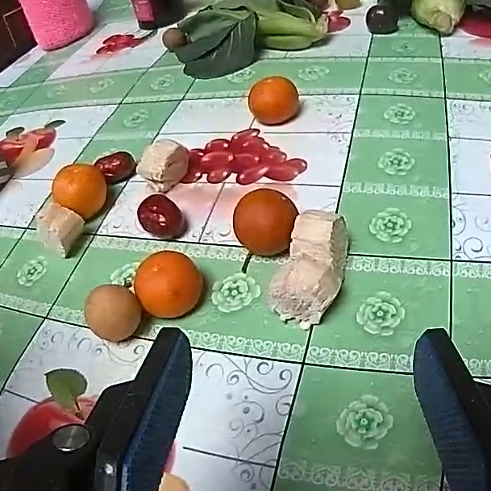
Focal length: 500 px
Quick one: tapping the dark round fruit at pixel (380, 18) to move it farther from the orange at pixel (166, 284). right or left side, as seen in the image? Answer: left
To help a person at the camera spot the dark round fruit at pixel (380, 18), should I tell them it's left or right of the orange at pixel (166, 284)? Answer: right
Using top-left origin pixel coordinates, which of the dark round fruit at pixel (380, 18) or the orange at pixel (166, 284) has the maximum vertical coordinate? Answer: the orange
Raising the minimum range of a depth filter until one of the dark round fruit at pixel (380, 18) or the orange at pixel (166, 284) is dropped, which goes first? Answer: the orange
